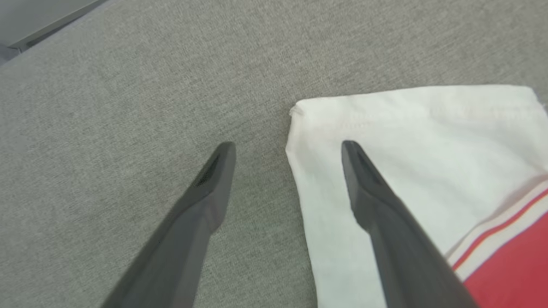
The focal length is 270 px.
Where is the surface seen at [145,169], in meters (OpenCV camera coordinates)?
(-0.070, 0.009, 0.147)

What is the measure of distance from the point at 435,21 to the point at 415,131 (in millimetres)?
61

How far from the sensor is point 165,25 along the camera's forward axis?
0.143 meters

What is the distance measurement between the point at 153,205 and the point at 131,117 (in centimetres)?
5.0

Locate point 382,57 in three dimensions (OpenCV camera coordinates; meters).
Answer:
(0.058, -0.051, 0.137)

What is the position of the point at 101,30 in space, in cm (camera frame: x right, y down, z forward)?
(-9.9, -7.1, 14.6)

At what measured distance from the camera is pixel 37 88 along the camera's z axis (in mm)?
151

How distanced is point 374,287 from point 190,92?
5.63 inches

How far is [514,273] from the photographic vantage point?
131 mm

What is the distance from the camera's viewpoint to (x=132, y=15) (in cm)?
14.4

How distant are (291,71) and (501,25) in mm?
117

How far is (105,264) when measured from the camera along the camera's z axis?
150 mm

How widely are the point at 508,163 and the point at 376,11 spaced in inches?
4.18

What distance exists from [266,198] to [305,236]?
2.9 centimetres

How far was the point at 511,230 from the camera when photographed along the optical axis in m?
0.132

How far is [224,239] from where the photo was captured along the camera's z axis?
0.482 feet

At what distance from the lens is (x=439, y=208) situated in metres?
0.139

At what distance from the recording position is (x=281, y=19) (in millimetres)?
140

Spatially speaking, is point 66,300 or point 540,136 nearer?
point 540,136
